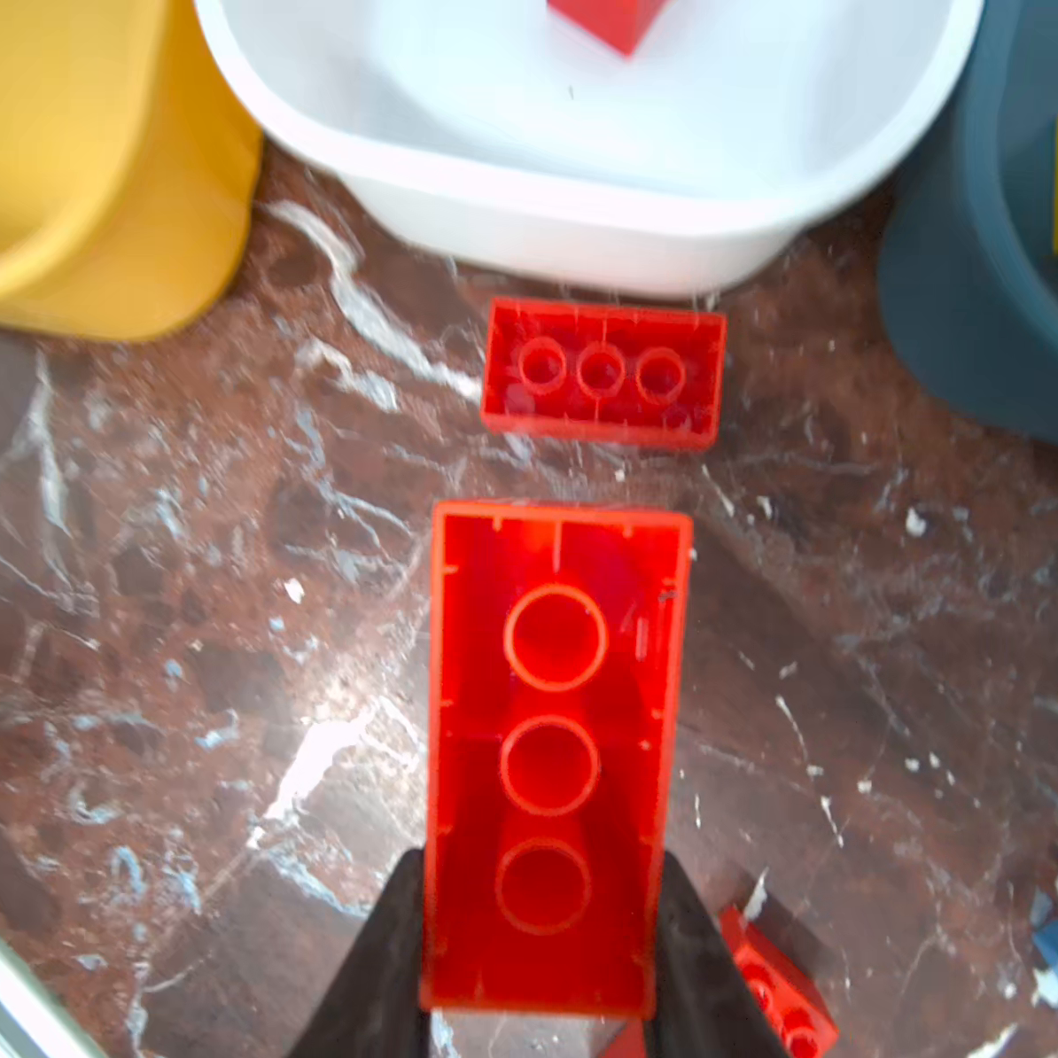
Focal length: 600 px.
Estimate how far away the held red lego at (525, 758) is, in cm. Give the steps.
Actual size ≈ 3.0 cm
Endpoints: (428, 753), (669, 766)
Size in pixels = sqrt((669 - 428)^2 + (766 - 753)^2) = 241 px
Depth = focal length * actual size / size in pixels = 600 * 3.0 / 241 = 7.5 cm
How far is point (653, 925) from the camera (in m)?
0.074
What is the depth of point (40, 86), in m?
0.201
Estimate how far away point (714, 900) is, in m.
0.178
